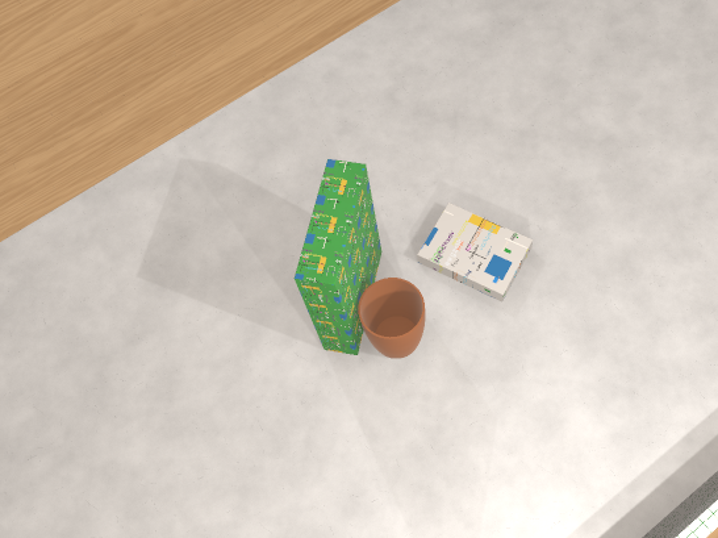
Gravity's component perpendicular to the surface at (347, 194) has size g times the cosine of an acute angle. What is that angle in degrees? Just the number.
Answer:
0
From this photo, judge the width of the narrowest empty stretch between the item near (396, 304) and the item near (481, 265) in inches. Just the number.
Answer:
3.1
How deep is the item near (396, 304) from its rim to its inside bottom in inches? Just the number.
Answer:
4.0
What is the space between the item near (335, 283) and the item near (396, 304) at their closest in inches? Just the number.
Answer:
0.2
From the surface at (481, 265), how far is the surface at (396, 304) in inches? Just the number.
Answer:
5.4
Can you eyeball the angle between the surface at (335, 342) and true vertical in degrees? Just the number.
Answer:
0
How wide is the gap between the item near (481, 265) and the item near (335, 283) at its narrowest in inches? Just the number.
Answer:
2.2
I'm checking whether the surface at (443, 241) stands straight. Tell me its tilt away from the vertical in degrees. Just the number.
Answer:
90
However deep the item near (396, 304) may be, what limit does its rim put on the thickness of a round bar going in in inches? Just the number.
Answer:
3.2
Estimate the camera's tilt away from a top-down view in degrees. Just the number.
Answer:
27
